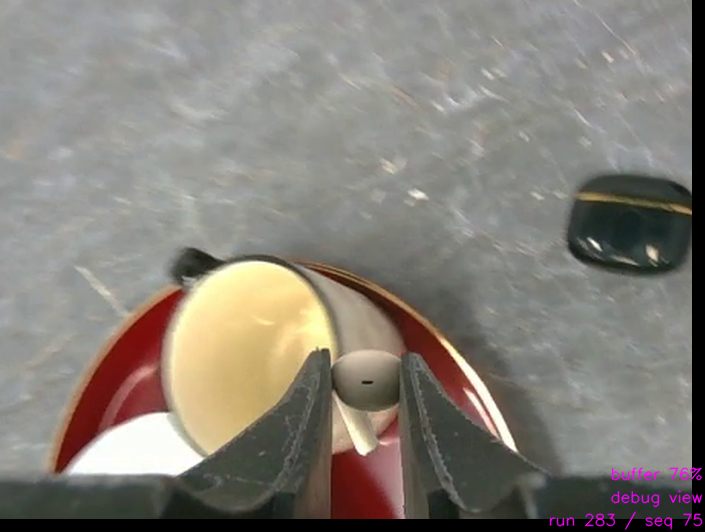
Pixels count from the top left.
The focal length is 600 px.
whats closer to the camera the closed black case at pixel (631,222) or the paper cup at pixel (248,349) The closed black case
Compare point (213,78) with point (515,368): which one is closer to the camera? Point (515,368)
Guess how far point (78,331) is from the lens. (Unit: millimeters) 422 millimeters
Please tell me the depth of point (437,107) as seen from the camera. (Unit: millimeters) 332 millimeters
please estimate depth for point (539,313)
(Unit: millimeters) 285 millimeters
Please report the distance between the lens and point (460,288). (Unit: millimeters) 305 millimeters
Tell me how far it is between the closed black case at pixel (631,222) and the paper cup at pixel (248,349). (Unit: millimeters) 189 millimeters
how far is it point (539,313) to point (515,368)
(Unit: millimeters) 29 millimeters
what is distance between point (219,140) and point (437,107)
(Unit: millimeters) 148 millimeters
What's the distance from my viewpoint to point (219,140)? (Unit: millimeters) 399 millimeters
